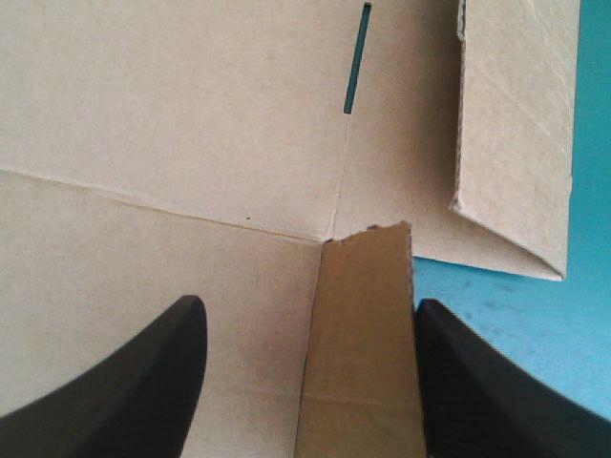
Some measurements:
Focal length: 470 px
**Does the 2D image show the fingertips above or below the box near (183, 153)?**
below

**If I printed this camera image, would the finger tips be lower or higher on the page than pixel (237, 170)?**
lower

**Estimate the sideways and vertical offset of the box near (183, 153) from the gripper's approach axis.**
5.3 cm left, 2.3 cm up

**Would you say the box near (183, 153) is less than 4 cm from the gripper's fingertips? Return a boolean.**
false

